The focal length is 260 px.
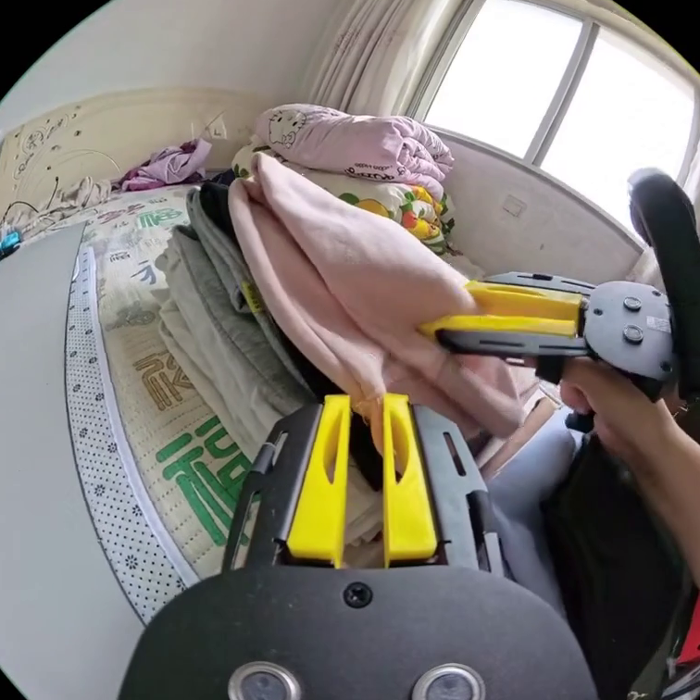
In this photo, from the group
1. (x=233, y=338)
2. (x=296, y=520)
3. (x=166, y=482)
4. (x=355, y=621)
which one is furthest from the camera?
(x=233, y=338)

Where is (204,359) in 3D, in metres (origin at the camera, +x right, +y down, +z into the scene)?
(-0.168, 0.007, 0.275)

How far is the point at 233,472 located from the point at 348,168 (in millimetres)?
981

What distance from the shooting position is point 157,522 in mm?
148

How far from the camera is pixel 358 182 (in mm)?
814

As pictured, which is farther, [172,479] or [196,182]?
[196,182]

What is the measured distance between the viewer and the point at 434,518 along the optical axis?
0.198 ft

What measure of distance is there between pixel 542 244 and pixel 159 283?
1.500 m

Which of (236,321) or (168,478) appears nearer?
(168,478)

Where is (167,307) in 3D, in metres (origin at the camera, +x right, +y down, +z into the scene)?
(-0.252, -0.066, 0.311)

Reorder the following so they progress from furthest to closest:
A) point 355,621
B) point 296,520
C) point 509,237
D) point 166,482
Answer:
point 509,237 → point 166,482 → point 296,520 → point 355,621

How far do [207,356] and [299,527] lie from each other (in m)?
0.249

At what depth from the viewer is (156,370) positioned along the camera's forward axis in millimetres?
266

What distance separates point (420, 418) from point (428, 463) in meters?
0.024

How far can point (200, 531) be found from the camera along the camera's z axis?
0.160 m

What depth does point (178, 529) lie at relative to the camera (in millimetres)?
154

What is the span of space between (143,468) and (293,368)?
0.175 m

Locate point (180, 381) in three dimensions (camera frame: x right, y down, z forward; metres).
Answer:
(-0.198, 0.030, 0.266)

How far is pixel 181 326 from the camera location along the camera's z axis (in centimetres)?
29.8

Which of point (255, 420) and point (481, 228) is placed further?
point (481, 228)

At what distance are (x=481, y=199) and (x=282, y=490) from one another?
1539 mm

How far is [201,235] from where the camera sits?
306 mm

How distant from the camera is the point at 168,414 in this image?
23.3cm
